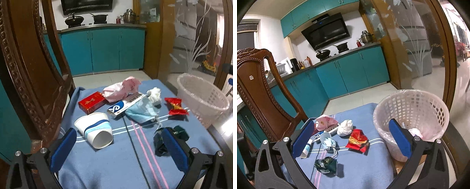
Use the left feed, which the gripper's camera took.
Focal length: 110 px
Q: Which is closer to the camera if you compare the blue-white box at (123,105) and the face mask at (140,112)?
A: the face mask
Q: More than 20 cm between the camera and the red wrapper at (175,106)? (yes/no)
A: yes
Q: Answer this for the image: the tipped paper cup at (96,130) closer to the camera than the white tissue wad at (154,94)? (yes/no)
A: yes
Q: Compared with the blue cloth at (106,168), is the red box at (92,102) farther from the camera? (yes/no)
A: yes
